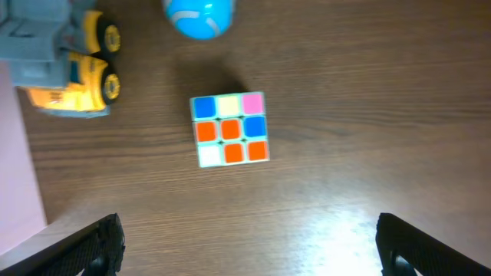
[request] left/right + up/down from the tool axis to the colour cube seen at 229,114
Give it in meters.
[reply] 0.012 m left, 0.006 m up
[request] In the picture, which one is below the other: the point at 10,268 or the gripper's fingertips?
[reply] the point at 10,268
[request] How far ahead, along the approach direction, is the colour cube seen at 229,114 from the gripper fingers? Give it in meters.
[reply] 0.114 m
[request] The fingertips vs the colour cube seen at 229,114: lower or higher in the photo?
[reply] lower
